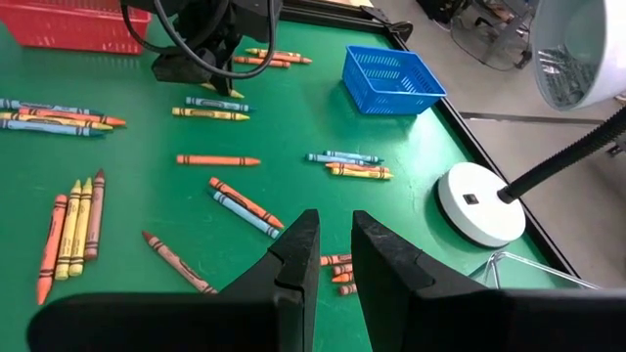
Distance and direction, both horizontal and vertical, from the gripper's aim to the red basket at pixel (x=74, y=24)? [millimetres] -> left: 280; up: 88
Please say if the brown crayon at pixel (x=159, y=247) is on the left or right of the tool. -> left
by how far is the orange crayon at pixel (x=46, y=272) above or below the gripper axis in the wrist cam image
[millimetres] -> down: 101
Left or right: which way must the jaws travel to line up with the teal crayon at pixel (x=79, y=132)? -> left
Is the orange crayon at pixel (x=46, y=272) sitting left or right of the fingertips? -> left
Estimate the vertical offset, in the gripper's frame, from the end-effector axis to the brown crayon at pixel (x=159, y=247). [millimetres] -> down: 105
